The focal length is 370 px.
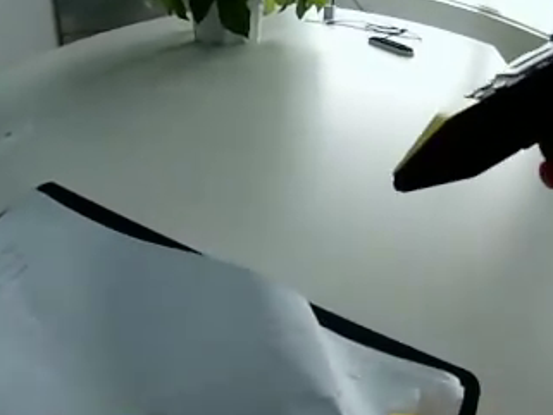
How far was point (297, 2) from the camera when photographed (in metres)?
0.659

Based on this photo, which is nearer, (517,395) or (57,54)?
(517,395)

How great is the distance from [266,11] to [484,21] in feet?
5.446

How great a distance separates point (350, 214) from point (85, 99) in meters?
0.380

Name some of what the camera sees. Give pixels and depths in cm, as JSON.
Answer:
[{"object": "slightly bowed sheet", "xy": [138, 345], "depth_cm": 13.5}]

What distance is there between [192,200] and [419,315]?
0.153m

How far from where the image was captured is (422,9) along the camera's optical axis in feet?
5.688

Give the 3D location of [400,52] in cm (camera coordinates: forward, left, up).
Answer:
(67.1, -25.3, 32.5)

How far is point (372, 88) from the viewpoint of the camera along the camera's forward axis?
444mm

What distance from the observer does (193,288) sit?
0.162m

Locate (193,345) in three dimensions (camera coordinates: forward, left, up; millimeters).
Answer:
(136, 33, -55)

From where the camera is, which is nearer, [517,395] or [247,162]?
[517,395]

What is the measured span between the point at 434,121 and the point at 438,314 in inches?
3.74

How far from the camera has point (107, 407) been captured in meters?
0.111

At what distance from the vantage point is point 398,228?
0.217m

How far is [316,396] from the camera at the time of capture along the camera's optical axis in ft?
0.382

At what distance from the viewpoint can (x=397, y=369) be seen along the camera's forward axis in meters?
0.129

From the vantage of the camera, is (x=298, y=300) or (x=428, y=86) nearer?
(x=298, y=300)
